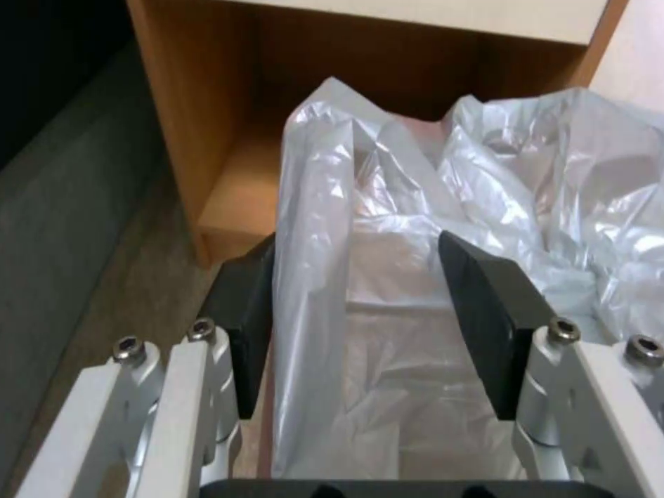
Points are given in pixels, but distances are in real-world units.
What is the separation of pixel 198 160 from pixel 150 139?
0.184 m

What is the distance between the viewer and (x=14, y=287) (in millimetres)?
336

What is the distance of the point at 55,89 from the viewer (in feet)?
1.021

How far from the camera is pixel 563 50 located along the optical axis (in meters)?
0.294

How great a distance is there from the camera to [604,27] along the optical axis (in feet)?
0.823

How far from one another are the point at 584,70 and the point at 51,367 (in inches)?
22.36

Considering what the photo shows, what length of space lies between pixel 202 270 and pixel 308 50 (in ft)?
1.093

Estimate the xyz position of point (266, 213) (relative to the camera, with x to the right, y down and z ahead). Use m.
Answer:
(-0.084, -0.034, 0.447)

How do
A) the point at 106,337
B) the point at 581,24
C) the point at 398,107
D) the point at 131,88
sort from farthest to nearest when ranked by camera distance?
1. the point at 398,107
2. the point at 131,88
3. the point at 106,337
4. the point at 581,24

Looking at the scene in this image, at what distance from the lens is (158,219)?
51.8 centimetres

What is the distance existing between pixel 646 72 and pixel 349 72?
19.03 inches

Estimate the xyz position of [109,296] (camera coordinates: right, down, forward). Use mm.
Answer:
(-292, 47, 451)

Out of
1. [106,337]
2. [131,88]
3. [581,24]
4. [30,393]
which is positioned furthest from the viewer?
[131,88]

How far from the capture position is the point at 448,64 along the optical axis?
58.7cm

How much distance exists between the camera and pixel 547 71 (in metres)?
0.320

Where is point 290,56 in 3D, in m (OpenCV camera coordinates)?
(-0.073, -0.254, 0.605)

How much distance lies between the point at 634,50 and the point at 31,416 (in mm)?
895

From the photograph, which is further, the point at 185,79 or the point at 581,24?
the point at 185,79

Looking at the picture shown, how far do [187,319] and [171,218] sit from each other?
0.460ft

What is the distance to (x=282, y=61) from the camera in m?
0.610

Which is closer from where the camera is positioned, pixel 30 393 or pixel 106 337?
pixel 30 393

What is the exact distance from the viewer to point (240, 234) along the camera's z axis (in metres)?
0.436

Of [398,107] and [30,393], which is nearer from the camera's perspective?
[30,393]
